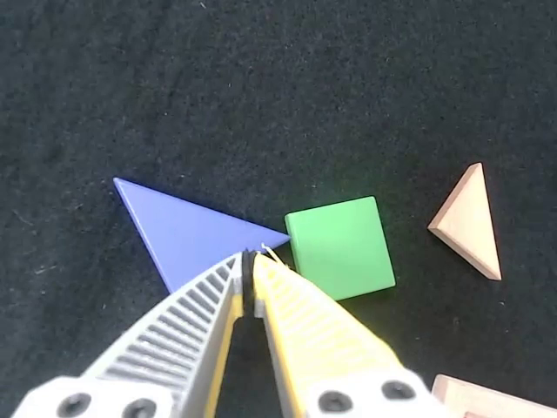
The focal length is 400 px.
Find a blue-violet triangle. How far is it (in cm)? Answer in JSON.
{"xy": [179, 228], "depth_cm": 14.0}
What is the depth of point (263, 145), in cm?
15.6
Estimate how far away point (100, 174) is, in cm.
14.4
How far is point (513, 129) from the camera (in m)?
0.177
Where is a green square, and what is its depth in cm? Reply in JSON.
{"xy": [339, 246], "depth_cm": 14.7}
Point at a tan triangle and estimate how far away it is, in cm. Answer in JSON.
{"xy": [470, 225], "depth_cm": 15.9}
